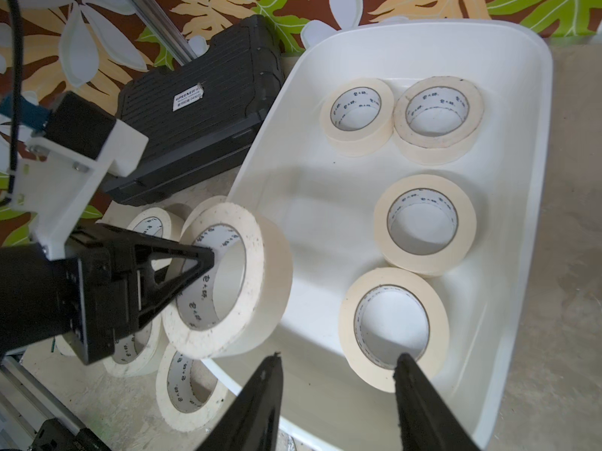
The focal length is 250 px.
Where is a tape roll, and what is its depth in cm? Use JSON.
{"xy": [440, 107], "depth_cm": 38.8}
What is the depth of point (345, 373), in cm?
29.8
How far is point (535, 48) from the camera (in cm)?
27.9
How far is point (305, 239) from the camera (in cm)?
37.7
